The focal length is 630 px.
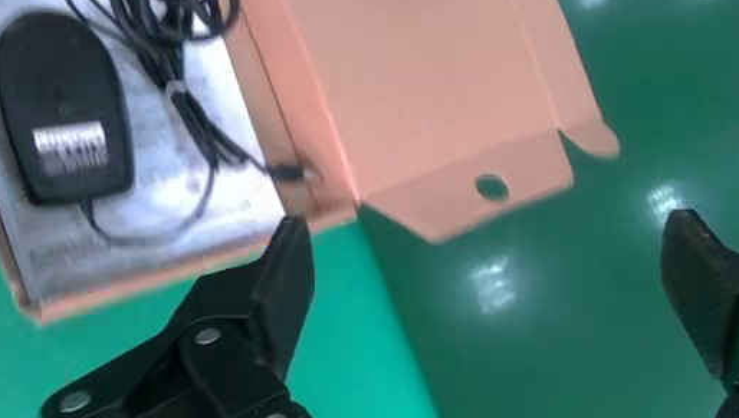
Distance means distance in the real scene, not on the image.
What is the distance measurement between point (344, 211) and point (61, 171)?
0.506 ft

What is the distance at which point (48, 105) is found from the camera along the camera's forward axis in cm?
34.8

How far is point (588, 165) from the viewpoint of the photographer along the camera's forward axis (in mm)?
582

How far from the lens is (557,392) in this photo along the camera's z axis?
0.508 m

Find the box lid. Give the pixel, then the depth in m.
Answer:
(396, 13), 0.423 m

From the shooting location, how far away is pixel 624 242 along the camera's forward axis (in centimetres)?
58.3

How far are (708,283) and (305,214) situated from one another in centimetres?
32.5

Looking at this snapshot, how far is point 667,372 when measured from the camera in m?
0.575

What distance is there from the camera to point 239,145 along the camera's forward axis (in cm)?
41.7

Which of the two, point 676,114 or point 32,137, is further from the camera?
point 676,114

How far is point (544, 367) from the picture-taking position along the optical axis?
19.96 inches

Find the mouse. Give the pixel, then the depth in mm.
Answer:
(58, 107), 349 mm

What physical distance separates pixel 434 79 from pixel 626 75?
0.311m

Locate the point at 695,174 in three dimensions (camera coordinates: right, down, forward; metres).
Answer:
(0.363, -0.039, 0.660)

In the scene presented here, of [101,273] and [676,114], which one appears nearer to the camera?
[101,273]

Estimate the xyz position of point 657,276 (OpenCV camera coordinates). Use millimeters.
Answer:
(288, 68, 596)

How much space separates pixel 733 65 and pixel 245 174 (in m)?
0.623

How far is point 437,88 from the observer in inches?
16.79

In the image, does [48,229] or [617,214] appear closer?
[48,229]
